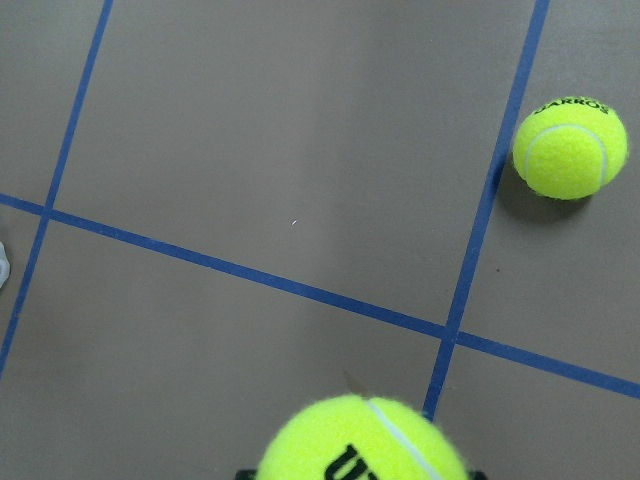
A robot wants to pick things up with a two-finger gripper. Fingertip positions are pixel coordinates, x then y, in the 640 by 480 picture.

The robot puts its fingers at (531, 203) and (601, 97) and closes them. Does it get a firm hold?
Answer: Yes

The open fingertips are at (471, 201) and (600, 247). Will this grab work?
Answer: No

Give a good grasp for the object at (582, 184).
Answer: [[513, 111], [619, 194]]

